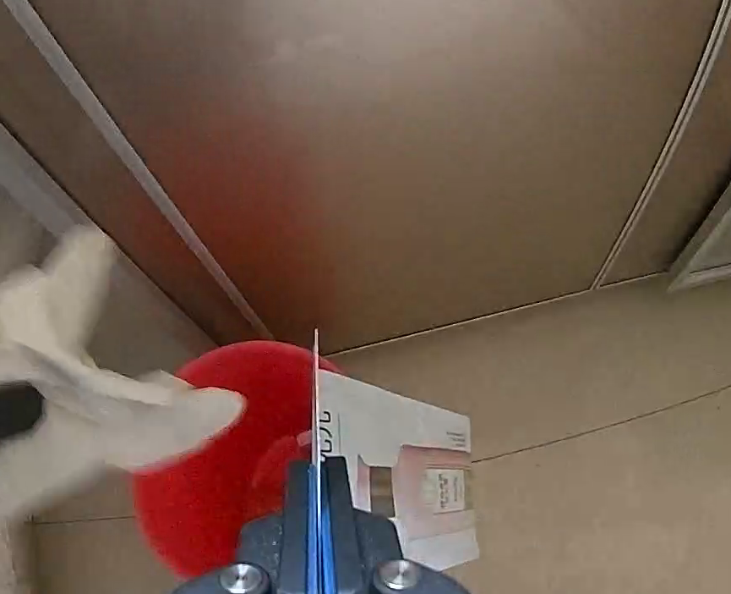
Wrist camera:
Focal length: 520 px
Query: Depth order question: does pixel (54, 214) come after pixel (334, 33) going away from the camera?
Result: yes
Query: the camera and pixel (84, 199) less than 20 in apart?
Result: yes
Query: For this image, determine the depth of pixel (13, 211). Measure in inches. Leave out the unit.
Result: 9.8
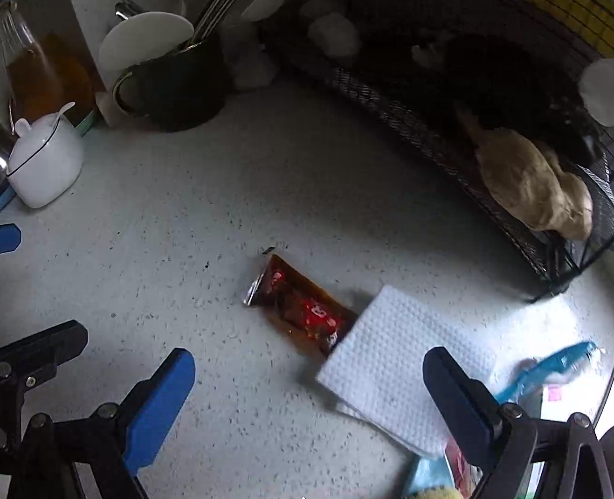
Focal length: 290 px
Query: Depth order question: does pixel (245, 336) come after pixel (312, 218) going away from the camera?
Result: no
Query: the camera and pixel (392, 218) less than 5.8 in apart?
Result: no
Query: For this image, determine the depth of pixel (335, 323). Measure in inches. Leave out the unit.
Result: 5.8
